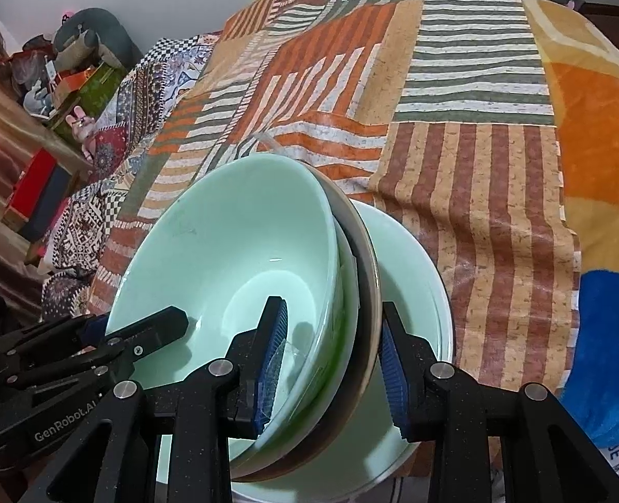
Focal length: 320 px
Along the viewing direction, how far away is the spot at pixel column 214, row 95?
Its depth is about 41.2 cm.
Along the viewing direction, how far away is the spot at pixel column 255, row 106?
Its depth is about 35.1 cm.
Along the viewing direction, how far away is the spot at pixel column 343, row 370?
Its depth is about 9.3 cm.
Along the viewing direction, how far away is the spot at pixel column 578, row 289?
Its depth is about 12.1 cm.
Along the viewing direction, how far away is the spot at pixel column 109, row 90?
Its depth is about 124.9 cm.
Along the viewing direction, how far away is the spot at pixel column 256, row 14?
Its depth is about 63.5 cm.
